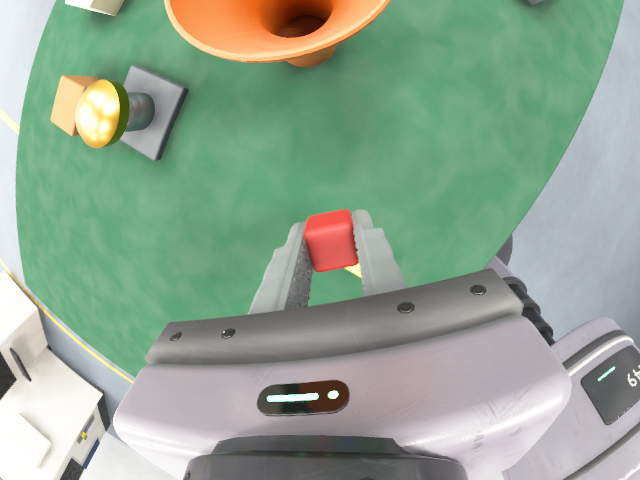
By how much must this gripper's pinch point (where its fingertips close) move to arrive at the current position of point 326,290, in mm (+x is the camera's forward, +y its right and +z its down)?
(141, -1, 67)

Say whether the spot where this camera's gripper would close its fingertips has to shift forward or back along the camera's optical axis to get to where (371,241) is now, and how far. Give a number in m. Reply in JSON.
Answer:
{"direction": "back", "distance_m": 0.057}

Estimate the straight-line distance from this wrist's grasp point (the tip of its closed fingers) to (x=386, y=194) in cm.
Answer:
11.6

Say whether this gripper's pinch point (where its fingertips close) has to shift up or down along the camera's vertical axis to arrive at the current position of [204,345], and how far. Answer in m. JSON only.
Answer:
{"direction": "down", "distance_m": 0.036}

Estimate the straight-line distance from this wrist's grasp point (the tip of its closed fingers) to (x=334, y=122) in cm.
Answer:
12.6

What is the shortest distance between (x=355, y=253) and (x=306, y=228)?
33 millimetres

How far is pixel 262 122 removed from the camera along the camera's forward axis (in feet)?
0.823

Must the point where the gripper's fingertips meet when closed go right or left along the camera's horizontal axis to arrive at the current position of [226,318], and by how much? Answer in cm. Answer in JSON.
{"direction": "left", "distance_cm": 3.8}

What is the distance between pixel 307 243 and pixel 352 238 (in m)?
0.027

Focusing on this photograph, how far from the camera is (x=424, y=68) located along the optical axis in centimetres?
21.8

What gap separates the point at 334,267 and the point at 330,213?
0.035 metres

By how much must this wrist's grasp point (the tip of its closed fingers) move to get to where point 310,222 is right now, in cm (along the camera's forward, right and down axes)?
(-1.8, -1.5, -0.6)

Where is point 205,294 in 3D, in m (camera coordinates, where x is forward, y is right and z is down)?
(0.343, -0.156, 0.074)

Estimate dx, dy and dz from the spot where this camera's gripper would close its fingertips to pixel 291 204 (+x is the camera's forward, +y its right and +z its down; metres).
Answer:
(0.099, -0.039, -0.032)

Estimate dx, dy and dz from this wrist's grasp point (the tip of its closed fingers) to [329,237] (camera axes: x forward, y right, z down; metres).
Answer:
(-0.029, -0.003, 0.004)

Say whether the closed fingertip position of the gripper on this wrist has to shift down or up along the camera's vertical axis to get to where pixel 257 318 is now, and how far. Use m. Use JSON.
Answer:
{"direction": "down", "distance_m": 0.029}

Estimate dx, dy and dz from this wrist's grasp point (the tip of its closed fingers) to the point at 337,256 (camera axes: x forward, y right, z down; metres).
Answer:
(-0.024, 0.002, 0.015)

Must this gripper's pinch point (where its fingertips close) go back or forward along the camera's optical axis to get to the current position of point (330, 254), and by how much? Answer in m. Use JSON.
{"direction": "back", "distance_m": 0.025}

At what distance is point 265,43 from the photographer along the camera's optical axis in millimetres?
130

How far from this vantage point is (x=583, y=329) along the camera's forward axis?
0.269 metres
